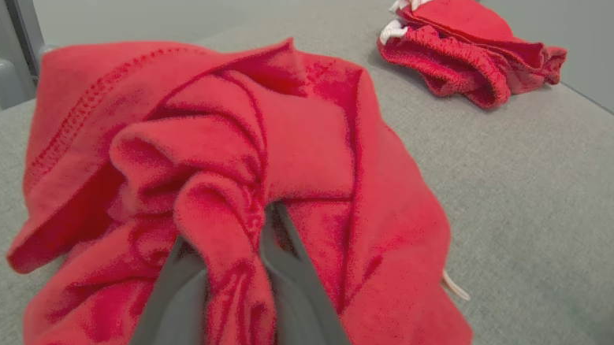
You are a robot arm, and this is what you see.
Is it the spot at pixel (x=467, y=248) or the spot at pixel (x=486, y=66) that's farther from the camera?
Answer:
spot at pixel (x=486, y=66)
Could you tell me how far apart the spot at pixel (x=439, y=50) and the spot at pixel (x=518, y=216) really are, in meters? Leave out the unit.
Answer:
0.153
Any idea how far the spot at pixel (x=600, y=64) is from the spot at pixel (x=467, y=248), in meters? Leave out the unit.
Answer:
0.980
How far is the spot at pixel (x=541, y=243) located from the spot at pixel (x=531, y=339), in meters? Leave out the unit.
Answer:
0.072
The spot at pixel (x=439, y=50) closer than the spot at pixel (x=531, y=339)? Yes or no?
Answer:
no
